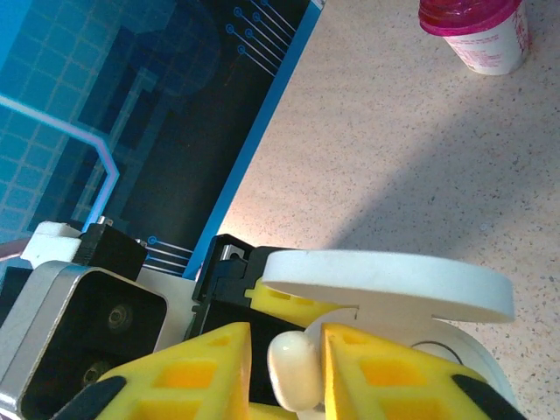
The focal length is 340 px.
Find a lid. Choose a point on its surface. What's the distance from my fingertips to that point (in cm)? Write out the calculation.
Where the fingertips would meet: at (286, 340), depth ≈ 9.3 cm
Lid: at (388, 283), depth ≈ 6.6 cm
Ahead = object depth - fingertip depth = 6.6 - 9.3 = -2.7 cm
Right of the fingertips ≈ 1.9 cm
Down from the fingertips ≈ -2.1 cm
Total distance = √(ahead² + right² + down²) = √((-2.7)² + 1.9² + (-2.1)²) = 3.9 cm
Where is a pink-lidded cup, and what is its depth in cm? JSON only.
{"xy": [486, 31], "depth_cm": 31.8}
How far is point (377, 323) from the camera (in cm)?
9.4
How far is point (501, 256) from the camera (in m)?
0.320
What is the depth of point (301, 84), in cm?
65.8
